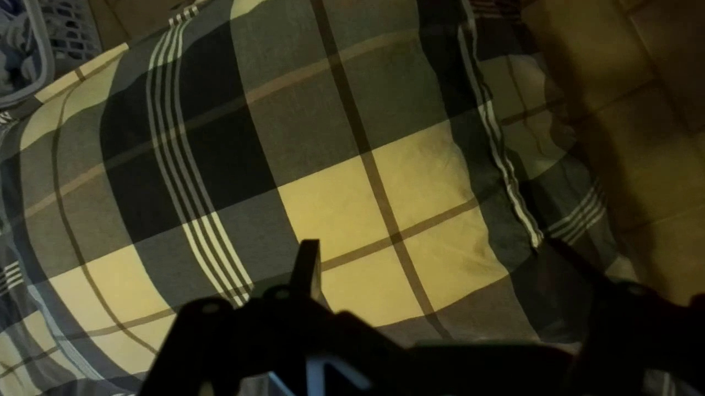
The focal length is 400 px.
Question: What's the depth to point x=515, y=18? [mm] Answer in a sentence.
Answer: Looking through the camera, point x=515, y=18 is about 589mm away.

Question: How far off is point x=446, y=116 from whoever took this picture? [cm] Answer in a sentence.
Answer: The z-distance from the camera to point x=446, y=116 is 34.3cm.

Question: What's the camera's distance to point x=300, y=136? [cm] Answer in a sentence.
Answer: Looking through the camera, point x=300, y=136 is about 33.8cm away.

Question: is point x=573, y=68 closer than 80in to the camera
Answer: Yes.

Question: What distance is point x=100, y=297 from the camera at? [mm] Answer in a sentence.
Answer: The estimated depth of point x=100, y=297 from the camera is 426mm.

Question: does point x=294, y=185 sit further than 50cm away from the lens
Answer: No.

